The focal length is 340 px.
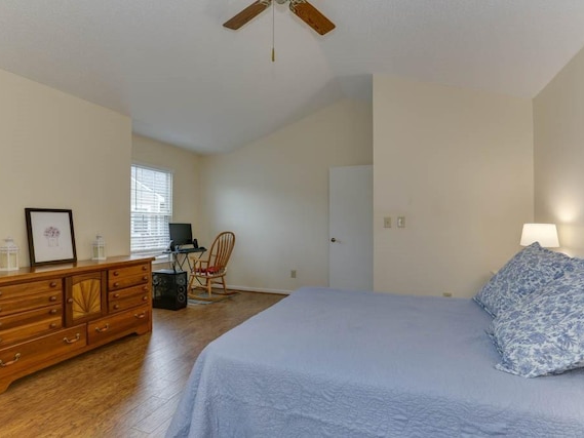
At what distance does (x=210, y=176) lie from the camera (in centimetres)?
565

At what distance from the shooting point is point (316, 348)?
1330 mm

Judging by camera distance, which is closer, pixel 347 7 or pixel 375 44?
pixel 347 7

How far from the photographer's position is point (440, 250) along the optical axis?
3460 mm

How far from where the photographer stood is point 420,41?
2.82 m

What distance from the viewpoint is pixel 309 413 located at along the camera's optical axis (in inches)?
45.1

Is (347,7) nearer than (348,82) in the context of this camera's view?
Yes

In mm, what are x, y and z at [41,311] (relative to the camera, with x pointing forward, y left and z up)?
(2335, 1750, -645)

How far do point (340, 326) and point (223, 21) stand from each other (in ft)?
7.99

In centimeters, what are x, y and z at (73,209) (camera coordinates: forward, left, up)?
(312, 204, 9)

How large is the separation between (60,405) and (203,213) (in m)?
3.90

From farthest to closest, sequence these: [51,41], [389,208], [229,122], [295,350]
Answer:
[229,122] > [389,208] > [51,41] > [295,350]

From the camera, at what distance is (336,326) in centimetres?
159

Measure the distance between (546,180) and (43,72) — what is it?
4.25m

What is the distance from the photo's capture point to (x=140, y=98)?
3.39 metres

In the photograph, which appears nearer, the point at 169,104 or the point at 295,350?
the point at 295,350

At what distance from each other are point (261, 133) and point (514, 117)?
3.19 metres

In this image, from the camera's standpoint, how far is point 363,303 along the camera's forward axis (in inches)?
81.5

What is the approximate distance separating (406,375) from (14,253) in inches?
110

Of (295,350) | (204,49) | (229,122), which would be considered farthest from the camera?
(229,122)

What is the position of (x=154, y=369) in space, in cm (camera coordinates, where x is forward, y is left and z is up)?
(248, 101, -111)

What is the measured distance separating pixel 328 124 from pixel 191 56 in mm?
2465

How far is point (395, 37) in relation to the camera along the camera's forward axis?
2.84 m
